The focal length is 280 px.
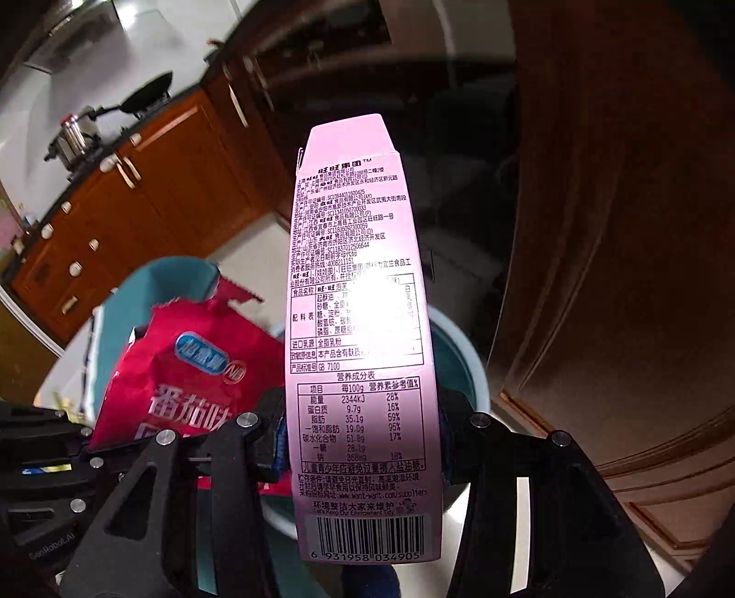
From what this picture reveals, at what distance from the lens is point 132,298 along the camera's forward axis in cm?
32.0

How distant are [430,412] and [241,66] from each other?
27.16 inches

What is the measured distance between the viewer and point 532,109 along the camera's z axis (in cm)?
12.7

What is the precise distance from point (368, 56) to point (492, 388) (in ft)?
1.745

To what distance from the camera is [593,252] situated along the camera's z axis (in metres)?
0.157

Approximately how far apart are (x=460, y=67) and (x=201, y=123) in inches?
41.57

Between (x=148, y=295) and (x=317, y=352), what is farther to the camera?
(x=148, y=295)

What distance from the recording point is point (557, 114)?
11.5 centimetres

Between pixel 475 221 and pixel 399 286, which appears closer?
pixel 399 286

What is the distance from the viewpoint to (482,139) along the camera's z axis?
0.184 meters

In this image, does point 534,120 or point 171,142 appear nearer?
point 534,120

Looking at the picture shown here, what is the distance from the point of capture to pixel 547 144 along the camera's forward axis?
0.448 feet

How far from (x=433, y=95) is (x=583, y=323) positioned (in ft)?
0.795

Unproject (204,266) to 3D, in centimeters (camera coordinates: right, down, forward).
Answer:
(-31.8, -5.9, 50.1)

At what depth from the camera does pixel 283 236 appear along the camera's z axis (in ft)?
3.882

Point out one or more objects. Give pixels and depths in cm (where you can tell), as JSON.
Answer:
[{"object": "pink carton", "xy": [359, 322], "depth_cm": 7.8}, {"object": "red wrapper", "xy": [184, 368]}]

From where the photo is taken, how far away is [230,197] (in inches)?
41.17

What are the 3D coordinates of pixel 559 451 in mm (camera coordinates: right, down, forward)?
(53, 42, 54)
